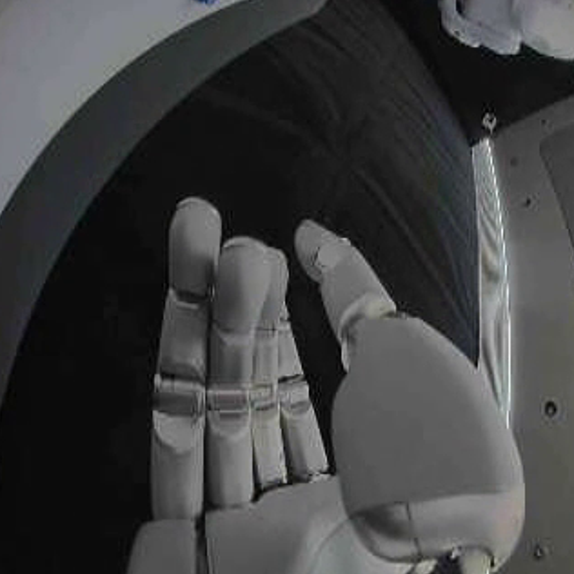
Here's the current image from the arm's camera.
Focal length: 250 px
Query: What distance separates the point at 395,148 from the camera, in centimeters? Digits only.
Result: 121.5
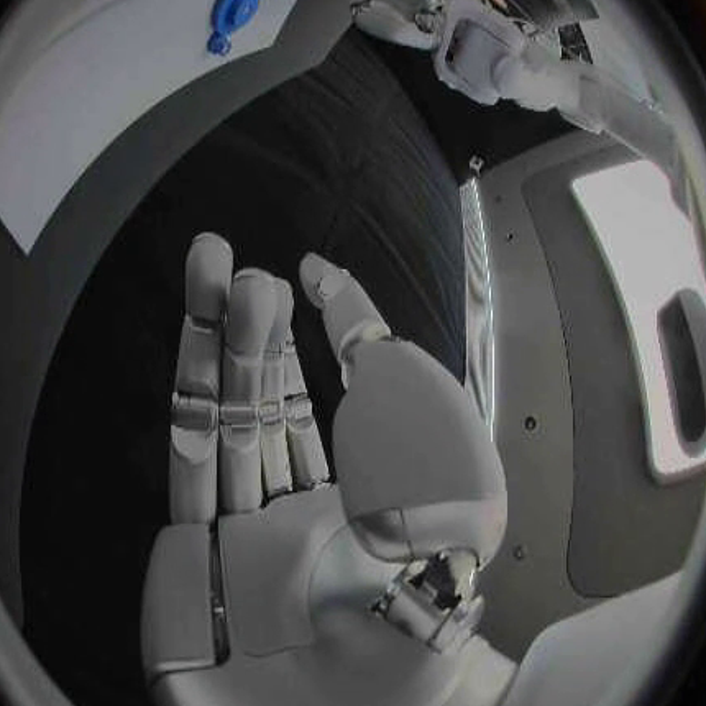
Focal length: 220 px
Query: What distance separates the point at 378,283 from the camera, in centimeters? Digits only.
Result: 103.4
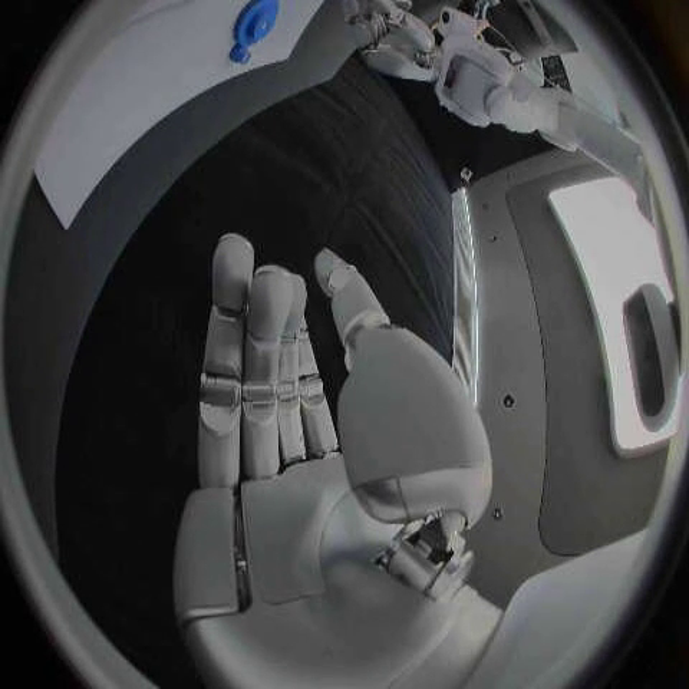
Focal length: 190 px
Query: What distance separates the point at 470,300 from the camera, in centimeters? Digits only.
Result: 182.8
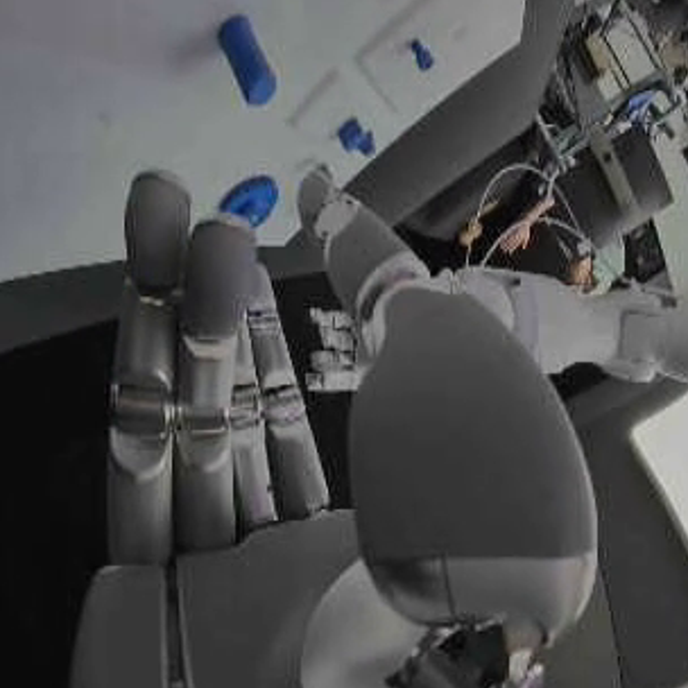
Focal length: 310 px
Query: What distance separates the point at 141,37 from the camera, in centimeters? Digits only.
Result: 9.0
